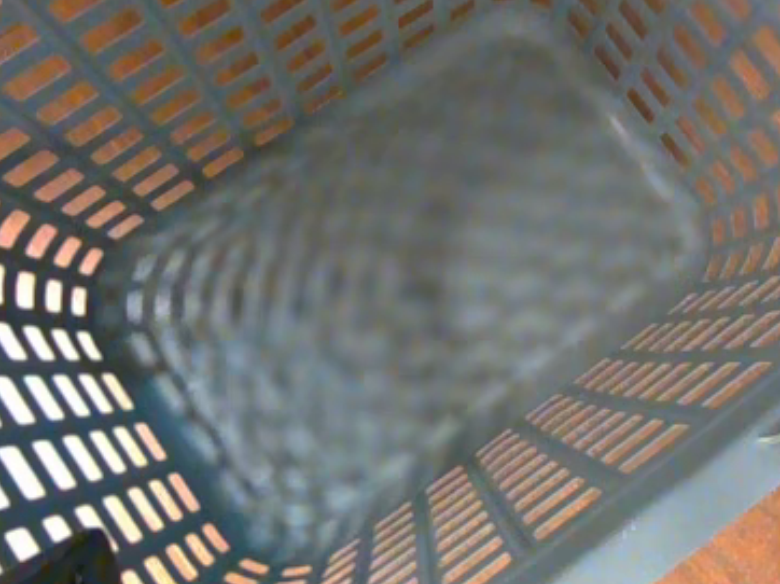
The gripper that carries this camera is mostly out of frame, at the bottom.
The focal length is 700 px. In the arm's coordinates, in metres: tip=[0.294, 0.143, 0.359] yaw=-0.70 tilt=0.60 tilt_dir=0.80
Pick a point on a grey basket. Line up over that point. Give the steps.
Grey basket: pixel (369, 257)
Spot straight below the gripper: (438, 449)
Error right in the picture ≈ -0.046 m
Error up in the picture ≈ 0.122 m
Picture right, in the arm's axes = (cos(yaw), sin(yaw)) = (cos(-0.70), sin(-0.70)) = (0.765, -0.644)
Picture up, in the arm's axes = (-sin(yaw), cos(yaw)) = (0.644, 0.765)
Move = error right · picture right + error up · picture up = -0.046 · (0.765, -0.644) + 0.122 · (0.644, 0.765) = (0.043, 0.123) m
New position = tip + move = (0.294, 0.143) + (0.043, 0.123) = (0.337, 0.266) m
Distance to move = √(0.043² + 0.123²) = 0.130 m
Lined up already (within 0.02 m)? 0.130 ≥ 0.02, so no
